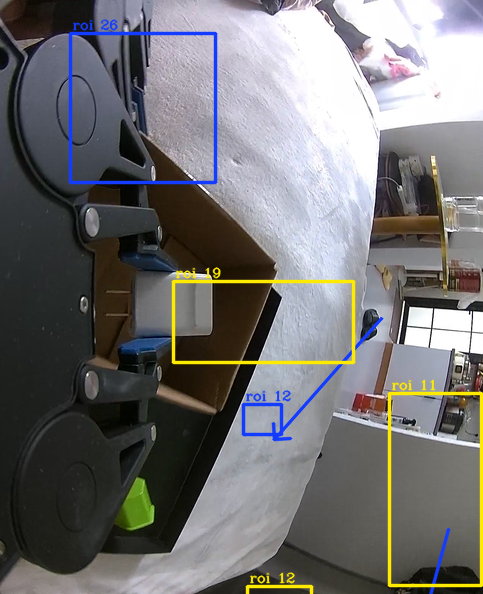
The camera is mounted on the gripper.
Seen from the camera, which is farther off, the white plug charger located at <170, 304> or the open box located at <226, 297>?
open box
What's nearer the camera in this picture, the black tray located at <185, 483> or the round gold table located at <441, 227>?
black tray
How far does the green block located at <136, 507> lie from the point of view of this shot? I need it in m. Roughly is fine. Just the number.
0.23
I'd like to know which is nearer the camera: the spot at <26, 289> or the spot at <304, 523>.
spot at <26, 289>
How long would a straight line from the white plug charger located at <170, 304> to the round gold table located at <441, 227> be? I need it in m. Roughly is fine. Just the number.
0.93
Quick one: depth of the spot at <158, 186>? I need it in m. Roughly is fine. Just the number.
0.21
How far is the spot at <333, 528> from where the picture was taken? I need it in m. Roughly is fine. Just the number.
1.19
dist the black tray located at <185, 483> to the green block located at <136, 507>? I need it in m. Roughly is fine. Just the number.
0.11
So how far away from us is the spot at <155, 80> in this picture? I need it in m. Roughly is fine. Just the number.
0.26
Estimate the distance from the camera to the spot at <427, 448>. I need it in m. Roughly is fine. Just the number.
1.09
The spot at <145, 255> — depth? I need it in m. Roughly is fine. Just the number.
0.10
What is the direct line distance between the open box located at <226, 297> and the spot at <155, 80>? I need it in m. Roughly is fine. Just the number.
0.31
